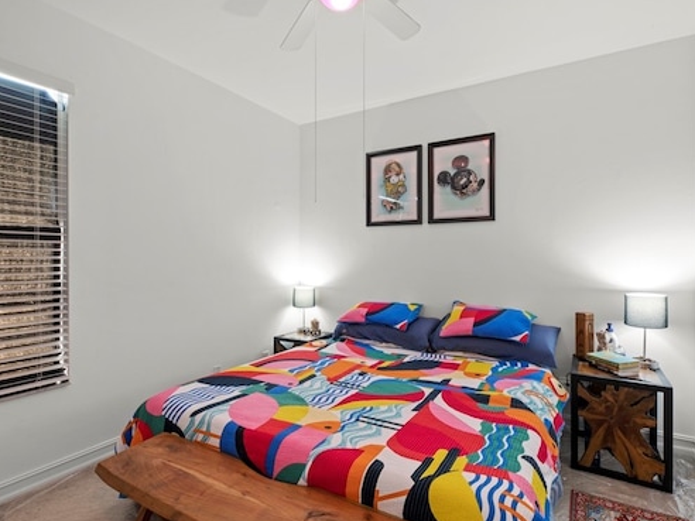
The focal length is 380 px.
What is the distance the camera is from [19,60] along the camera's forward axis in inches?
85.0

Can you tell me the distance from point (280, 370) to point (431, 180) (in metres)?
2.03

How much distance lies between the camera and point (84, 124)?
2412mm

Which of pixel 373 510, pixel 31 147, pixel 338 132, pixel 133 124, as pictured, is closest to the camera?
pixel 373 510

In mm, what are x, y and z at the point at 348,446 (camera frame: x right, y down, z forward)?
(7, 694, 1407)

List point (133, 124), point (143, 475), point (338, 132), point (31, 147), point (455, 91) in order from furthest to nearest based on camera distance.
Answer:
point (338, 132) > point (455, 91) > point (133, 124) > point (31, 147) > point (143, 475)

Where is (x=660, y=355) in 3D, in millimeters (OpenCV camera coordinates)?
(2079, 627, 2435)

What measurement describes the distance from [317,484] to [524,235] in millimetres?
2370

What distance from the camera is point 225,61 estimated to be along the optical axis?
113 inches

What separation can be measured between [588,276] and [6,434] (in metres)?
3.70

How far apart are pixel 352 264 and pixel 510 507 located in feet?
9.17

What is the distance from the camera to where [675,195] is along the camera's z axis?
240 cm

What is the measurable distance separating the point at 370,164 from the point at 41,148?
7.97 feet

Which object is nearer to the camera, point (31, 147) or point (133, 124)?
point (31, 147)

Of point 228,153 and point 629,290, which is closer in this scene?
point 629,290

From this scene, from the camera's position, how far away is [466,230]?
3150 mm

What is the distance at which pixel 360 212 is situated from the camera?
371 cm

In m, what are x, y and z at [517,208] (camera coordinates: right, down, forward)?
(1.34, -0.41, 2.93)

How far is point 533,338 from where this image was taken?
254cm

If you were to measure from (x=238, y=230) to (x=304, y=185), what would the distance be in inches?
39.3

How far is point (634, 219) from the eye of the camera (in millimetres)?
2512

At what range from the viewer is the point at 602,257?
261 cm

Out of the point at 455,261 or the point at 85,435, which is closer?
the point at 85,435
